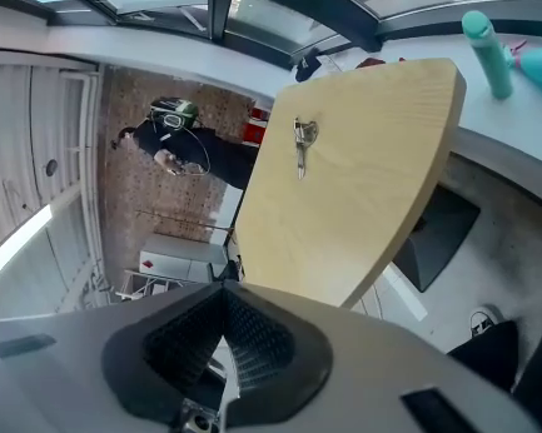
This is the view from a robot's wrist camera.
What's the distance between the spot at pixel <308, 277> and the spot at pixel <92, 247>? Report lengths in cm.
About 384 cm apart.
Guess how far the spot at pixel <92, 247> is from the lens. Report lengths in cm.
Around 244 cm.
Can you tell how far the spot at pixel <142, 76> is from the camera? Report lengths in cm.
The camera is 169 cm from the spot at pixel <142, 76>.
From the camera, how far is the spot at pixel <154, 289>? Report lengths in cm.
It's about 353 cm away.
